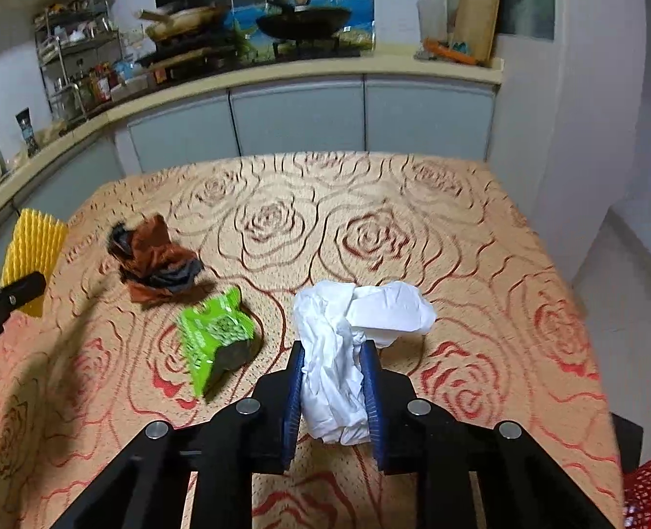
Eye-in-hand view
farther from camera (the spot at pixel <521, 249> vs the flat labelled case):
Not in the image.
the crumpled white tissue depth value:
4.2 inches.
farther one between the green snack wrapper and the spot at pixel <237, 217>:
The spot at pixel <237, 217>.
